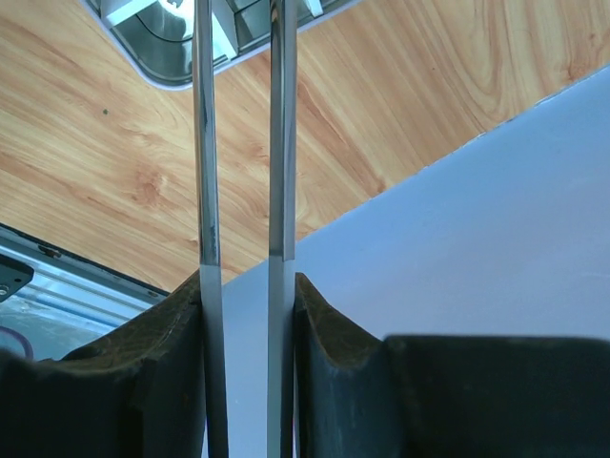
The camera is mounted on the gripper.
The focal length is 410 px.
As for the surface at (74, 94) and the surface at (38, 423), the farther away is the surface at (74, 94).
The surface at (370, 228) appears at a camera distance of 17.4 inches.
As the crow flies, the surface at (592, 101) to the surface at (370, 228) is 8.8 inches.
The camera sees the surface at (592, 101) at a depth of 14.9 inches.
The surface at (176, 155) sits 12.0 inches from the camera.
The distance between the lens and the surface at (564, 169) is 14.5 inches.
